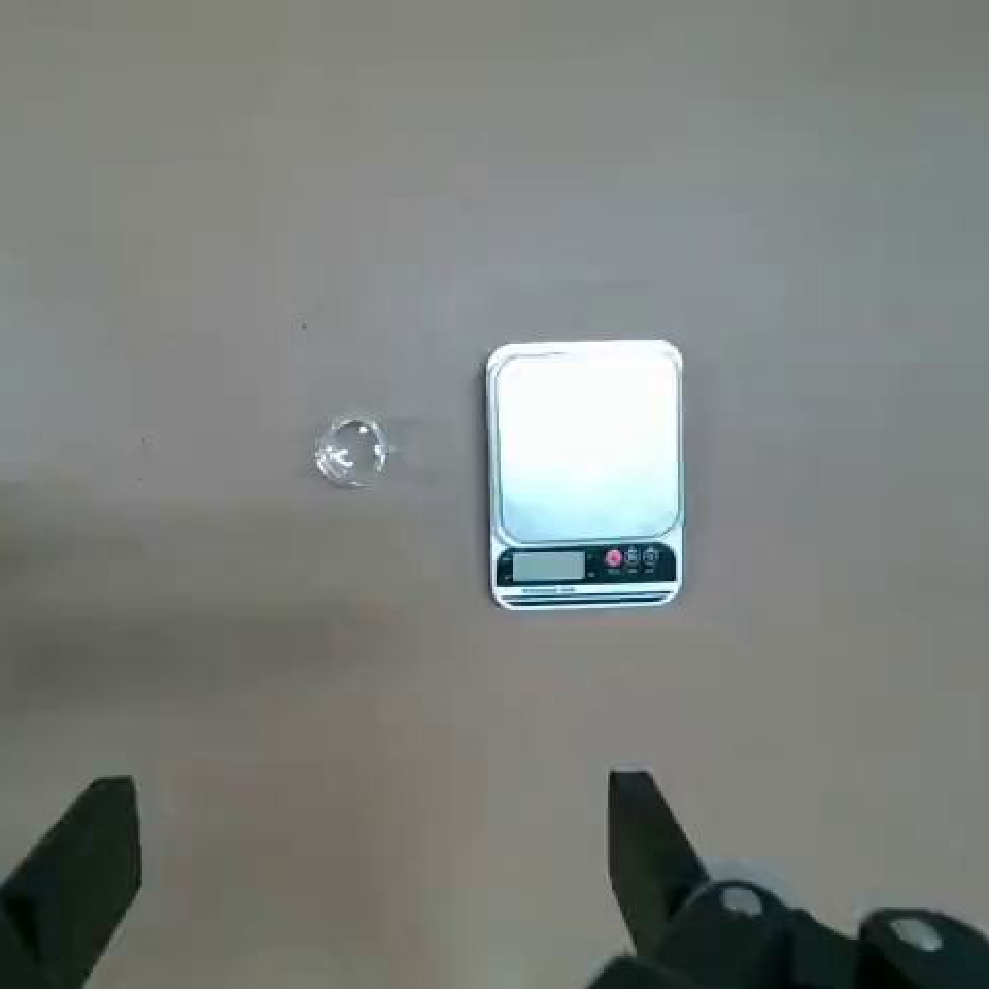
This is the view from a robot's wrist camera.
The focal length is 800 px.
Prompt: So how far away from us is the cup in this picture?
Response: It's about 0.625 metres away.

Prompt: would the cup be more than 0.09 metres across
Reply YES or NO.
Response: NO

